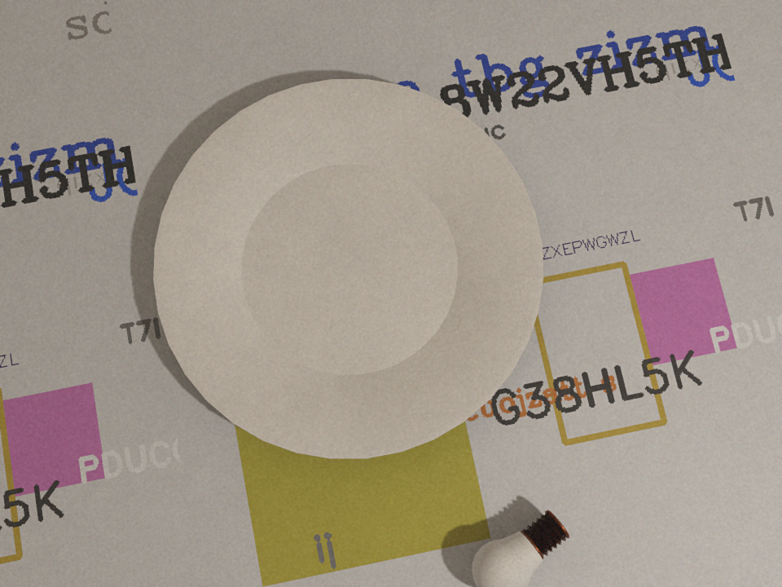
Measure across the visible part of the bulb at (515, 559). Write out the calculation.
True size ~ 4.9 cm
Endpoints: (475, 582), (566, 531)
Size in the image = sqrt((566 - 475)**2 + (582 - 531)**2) = 104 px
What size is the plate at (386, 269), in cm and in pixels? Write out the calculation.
True size ~ 19.2 cm
Endpoints: (154, 269), (542, 269)
Size in the image = 542 - 154 = 388 px
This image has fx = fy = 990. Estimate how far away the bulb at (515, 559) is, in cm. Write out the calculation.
Depth = focal length * true size / size in the image = 990 * 4.9 / 104 = 46.6 cm
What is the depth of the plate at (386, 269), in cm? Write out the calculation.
Depth = focal length * true size / size in the image = 990 * 19.2 / 388 = 49.0 cm
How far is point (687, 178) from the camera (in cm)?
51.7
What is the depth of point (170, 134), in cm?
51.9
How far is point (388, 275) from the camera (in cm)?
50.2
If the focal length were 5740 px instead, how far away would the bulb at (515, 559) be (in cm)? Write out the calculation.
Depth = focal length * true size / size in the image = 5740 * 4.9 / 104 = 270.4 cm
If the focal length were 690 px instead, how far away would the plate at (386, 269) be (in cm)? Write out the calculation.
Depth = focal length * true size / size in the image = 690 * 19.2 / 388 = 34.1 cm
